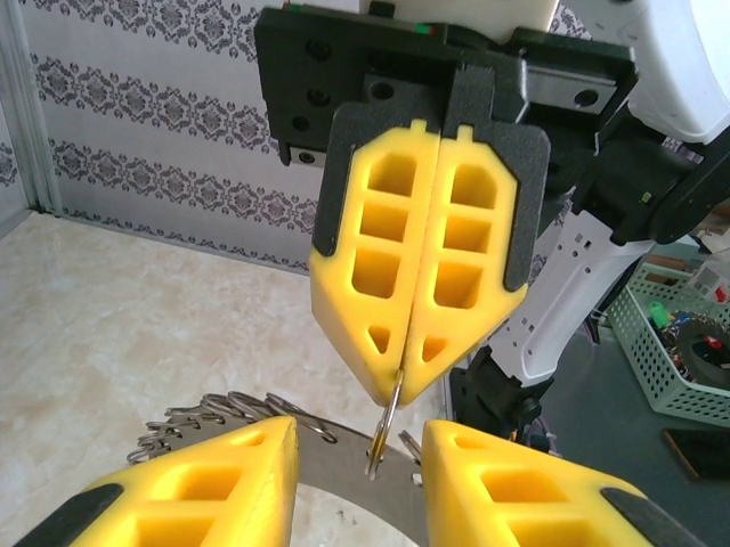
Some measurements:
How far back from the lens is the spot at pixel (237, 171) in inches? 29.5
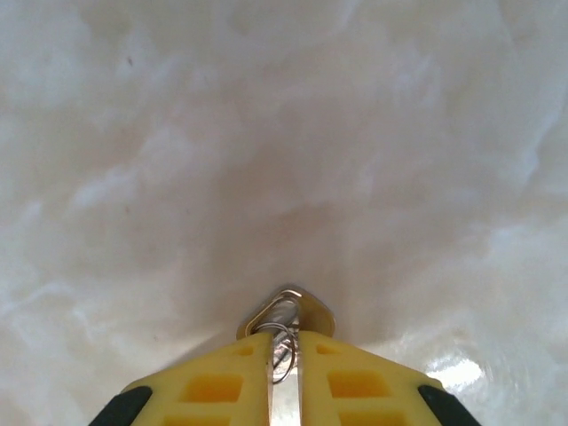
How far back from the lens is the spot at pixel (273, 364) in inches? 3.7
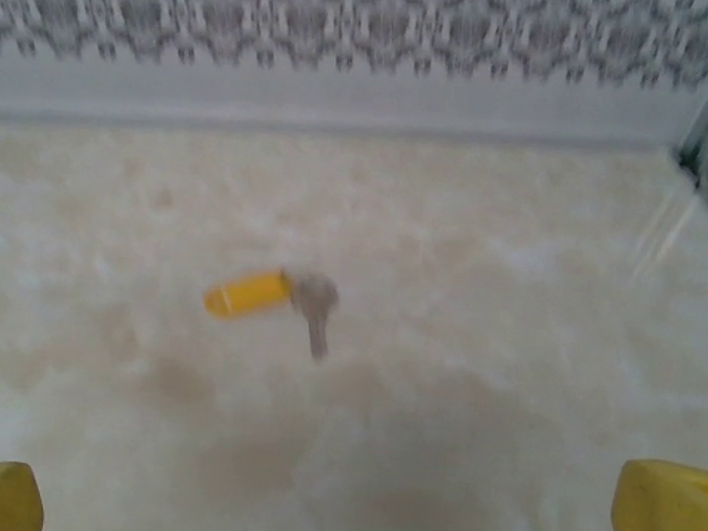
How far back from the lens is the spot at pixel (579, 488) in inches? 10.0
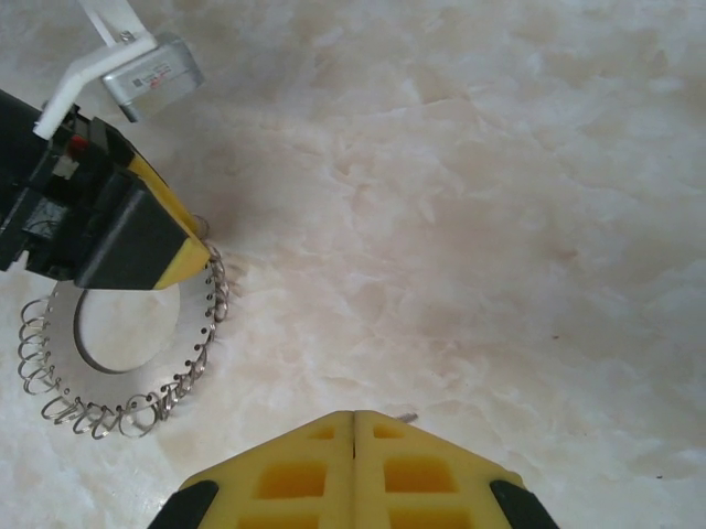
How far back from the lens is the spot at pixel (462, 53) in inches? 12.3
